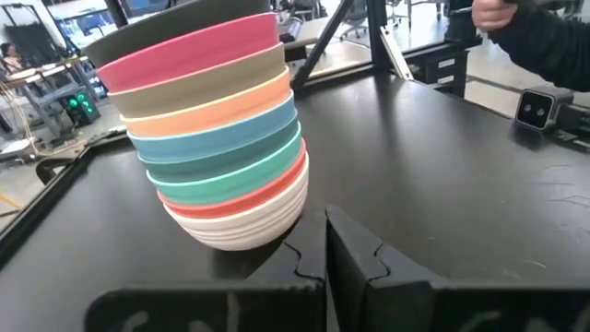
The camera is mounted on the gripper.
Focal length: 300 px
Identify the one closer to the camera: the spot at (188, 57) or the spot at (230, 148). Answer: The spot at (188, 57)
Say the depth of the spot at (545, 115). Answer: 14.1 in
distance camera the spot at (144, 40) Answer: 7.3 in
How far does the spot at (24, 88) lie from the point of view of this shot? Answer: 142.8 in
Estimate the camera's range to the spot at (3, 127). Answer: 147.0 in
